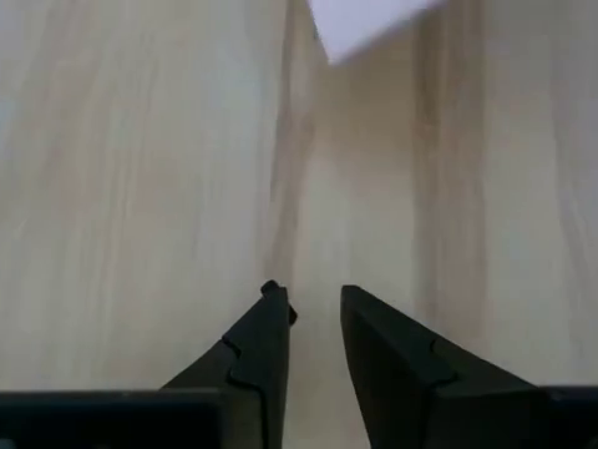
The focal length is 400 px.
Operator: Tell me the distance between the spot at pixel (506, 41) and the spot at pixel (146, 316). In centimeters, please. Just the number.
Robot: 15.1
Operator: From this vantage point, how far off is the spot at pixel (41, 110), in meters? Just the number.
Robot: 0.137
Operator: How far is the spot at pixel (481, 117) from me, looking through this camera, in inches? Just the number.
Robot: 5.4
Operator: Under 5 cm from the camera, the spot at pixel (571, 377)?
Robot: nope
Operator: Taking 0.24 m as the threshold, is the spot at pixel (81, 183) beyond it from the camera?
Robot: nope
